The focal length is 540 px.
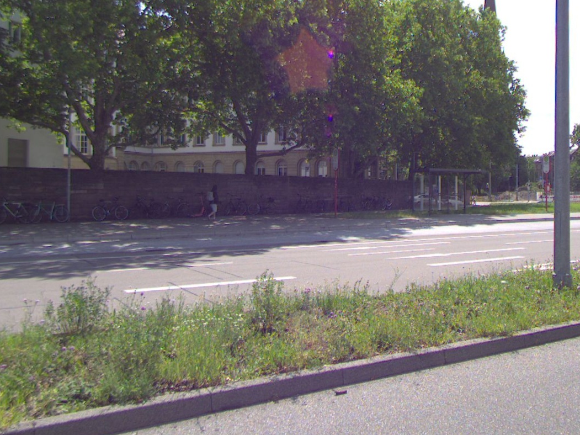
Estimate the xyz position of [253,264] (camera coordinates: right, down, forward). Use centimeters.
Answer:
(-74, 92, 1136)

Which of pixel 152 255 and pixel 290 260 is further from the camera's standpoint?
pixel 152 255

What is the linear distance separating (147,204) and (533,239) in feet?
57.3

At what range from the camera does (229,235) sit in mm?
19423

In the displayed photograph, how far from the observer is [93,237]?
18.7 metres

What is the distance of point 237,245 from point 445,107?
26.8 m

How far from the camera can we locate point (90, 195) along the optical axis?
24.8m

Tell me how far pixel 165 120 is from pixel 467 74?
23525 mm

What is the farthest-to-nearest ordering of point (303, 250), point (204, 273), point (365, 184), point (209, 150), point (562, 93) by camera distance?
point (209, 150), point (365, 184), point (303, 250), point (204, 273), point (562, 93)

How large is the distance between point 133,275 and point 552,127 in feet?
24.2

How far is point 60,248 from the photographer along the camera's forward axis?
1615cm

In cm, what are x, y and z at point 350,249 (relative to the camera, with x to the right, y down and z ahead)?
(157, 81, 1407)

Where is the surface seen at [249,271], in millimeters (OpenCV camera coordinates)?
(-740, 973, 10373)

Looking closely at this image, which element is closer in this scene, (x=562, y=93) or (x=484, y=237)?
(x=562, y=93)

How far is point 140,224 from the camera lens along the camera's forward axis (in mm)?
21177

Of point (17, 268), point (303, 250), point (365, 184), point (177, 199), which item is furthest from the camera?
point (365, 184)

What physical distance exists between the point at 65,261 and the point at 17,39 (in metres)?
12.4

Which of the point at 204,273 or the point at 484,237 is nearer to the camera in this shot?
the point at 204,273

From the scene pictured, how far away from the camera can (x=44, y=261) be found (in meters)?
12.6

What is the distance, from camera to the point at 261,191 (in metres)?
31.8

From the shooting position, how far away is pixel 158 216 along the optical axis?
990 inches

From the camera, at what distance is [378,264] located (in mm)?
10947

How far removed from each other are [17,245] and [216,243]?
18.6 ft
